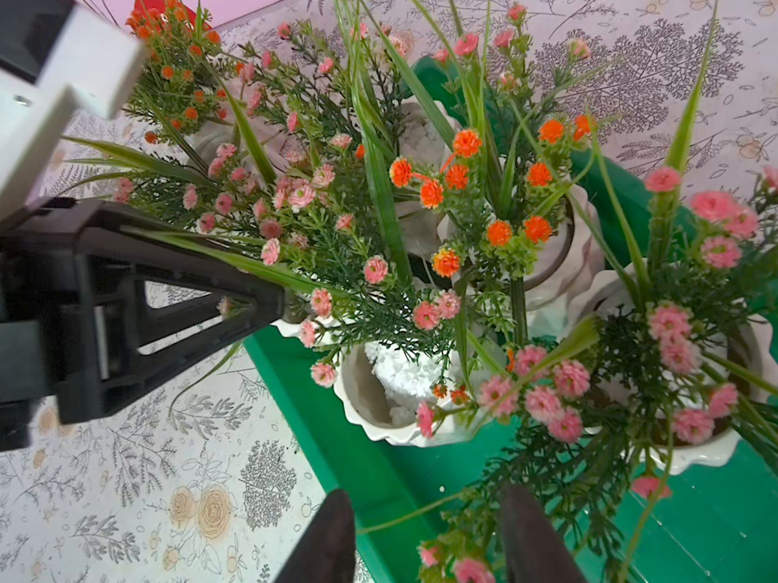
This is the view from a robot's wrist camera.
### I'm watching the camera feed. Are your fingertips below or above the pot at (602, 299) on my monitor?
The fingertips appear below the pot at (602, 299) in the photo.

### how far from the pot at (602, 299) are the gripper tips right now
I estimate 15.1 cm.

